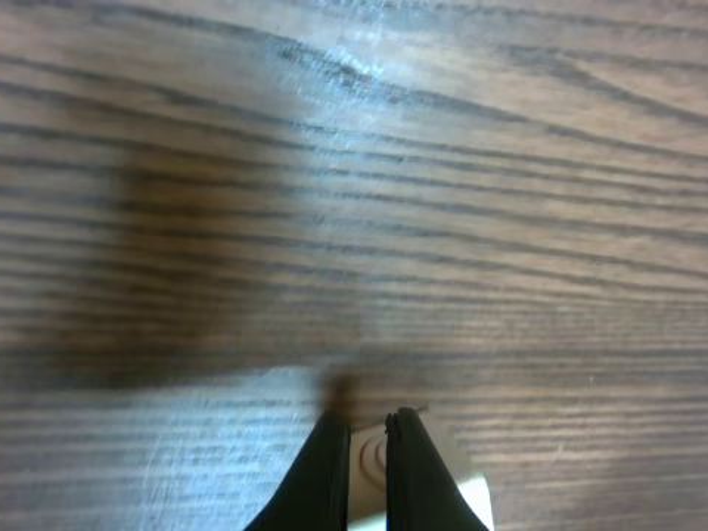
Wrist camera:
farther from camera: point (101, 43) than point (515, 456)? no
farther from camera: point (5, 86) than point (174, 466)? no
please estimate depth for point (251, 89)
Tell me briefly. Somewhere near 3.9 in.
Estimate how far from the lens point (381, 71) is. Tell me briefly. I'd say 4.1 in.
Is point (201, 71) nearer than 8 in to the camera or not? yes
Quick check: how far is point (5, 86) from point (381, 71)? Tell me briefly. Looks like 2.8 in.
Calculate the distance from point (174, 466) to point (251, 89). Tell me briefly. Roughly 3.4 in in a straight line.
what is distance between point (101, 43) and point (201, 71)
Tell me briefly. Estimated: 0.7 in.
